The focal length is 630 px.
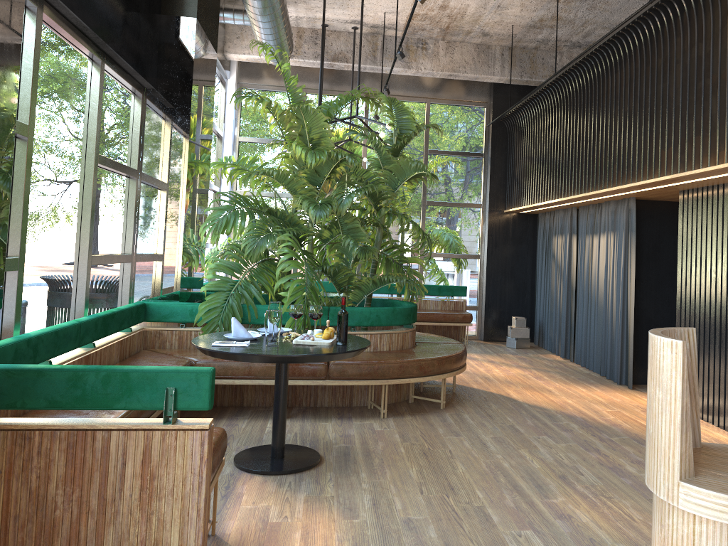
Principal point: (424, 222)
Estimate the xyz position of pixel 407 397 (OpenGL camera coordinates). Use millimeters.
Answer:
(-148, -1594, -5742)

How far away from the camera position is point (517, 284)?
32.5ft

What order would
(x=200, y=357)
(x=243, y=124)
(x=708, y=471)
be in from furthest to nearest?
(x=243, y=124) > (x=200, y=357) > (x=708, y=471)

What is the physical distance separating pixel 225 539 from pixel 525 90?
8.41m

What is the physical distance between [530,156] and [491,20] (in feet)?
6.30

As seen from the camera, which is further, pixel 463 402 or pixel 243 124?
pixel 243 124

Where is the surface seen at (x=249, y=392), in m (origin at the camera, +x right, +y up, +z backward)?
(-1.45, -1.42, -5.27)

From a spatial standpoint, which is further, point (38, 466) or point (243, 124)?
point (243, 124)

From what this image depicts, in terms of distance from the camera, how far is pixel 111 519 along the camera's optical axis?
7.87 feet

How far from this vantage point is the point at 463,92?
10.0m

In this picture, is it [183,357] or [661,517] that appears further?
[183,357]

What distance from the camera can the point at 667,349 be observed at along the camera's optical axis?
189 centimetres

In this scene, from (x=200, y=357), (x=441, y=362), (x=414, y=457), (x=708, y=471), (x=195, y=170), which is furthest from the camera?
(x=195, y=170)

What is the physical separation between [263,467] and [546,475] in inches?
67.7

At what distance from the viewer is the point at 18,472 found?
7.74ft

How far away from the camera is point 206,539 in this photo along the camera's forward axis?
253 cm

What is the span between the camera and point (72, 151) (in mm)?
4059

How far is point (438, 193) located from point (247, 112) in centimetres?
319

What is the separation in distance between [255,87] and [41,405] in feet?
25.5

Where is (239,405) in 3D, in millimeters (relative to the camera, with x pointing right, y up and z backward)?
(-1536, -1522, -5248)

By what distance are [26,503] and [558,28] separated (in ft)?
25.9

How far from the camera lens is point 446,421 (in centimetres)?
506

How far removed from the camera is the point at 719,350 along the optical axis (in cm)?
525
